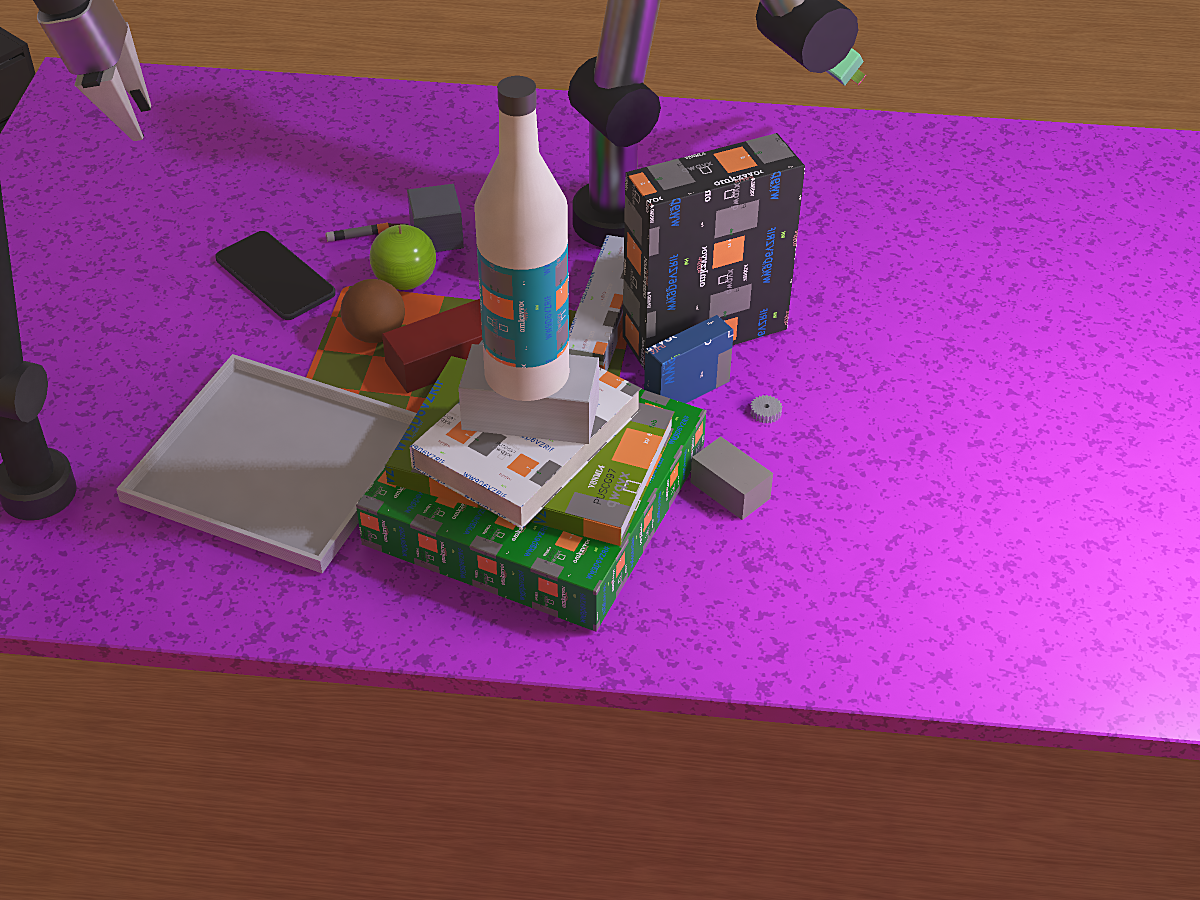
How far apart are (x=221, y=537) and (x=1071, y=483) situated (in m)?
0.819

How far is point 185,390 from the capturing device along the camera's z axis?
1.758 m

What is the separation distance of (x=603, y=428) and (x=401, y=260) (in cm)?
37.1

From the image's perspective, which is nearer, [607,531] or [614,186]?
[607,531]

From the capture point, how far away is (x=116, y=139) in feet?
6.750

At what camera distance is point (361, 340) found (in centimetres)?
178.4

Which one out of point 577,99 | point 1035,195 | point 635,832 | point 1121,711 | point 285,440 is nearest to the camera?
point 1121,711

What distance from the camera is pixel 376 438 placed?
1703 millimetres

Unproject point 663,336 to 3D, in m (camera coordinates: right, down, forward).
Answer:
(0.065, -0.116, 1.750)

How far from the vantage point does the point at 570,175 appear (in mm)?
2012

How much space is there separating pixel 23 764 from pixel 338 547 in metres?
0.993

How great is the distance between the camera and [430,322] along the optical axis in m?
1.766

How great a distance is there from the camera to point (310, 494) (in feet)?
5.413

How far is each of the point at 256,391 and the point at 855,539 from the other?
0.622 metres

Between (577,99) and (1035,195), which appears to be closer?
(577,99)

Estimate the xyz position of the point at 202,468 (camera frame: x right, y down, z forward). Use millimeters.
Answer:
(-388, 18, 1673)

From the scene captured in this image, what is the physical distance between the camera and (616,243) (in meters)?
1.861
